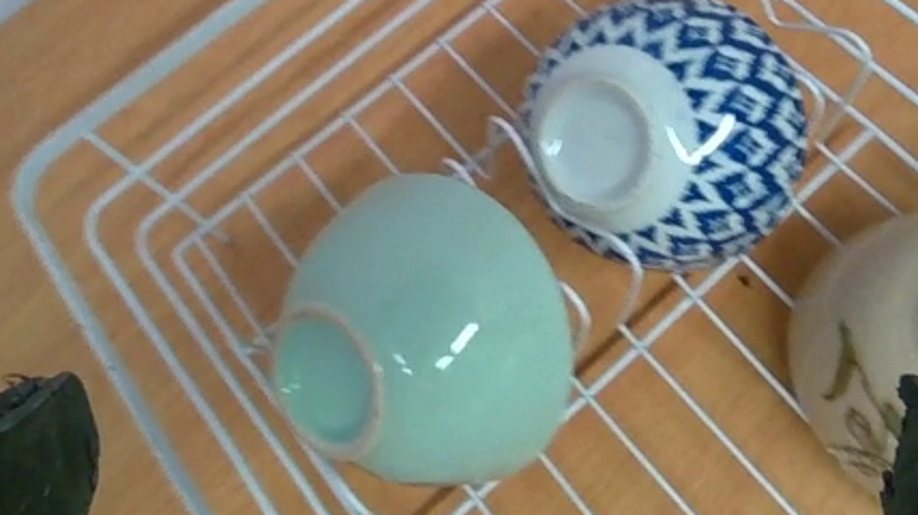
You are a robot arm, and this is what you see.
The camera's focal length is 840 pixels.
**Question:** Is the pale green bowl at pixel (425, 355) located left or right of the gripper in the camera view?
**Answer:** left

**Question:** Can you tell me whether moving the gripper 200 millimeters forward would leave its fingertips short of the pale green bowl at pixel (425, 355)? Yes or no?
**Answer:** no

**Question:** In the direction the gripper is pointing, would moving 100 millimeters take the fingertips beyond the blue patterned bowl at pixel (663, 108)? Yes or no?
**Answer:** no

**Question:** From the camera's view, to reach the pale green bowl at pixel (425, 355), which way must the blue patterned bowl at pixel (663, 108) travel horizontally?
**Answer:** left

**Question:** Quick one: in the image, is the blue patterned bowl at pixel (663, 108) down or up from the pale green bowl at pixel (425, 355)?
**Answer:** up

